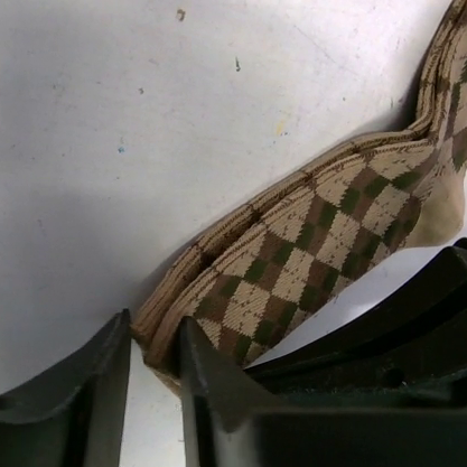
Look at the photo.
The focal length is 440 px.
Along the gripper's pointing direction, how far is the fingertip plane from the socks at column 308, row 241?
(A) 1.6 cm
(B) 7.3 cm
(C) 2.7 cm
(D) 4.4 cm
D
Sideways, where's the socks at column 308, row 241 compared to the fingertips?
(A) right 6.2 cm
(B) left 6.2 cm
A
